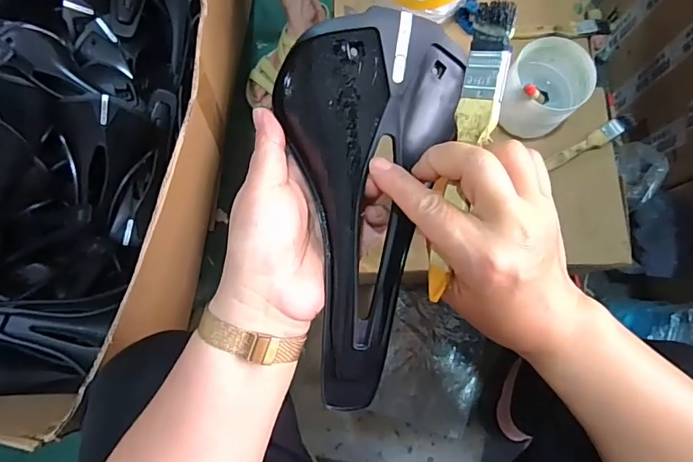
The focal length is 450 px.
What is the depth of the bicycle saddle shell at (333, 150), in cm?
27.5
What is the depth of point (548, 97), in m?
0.523
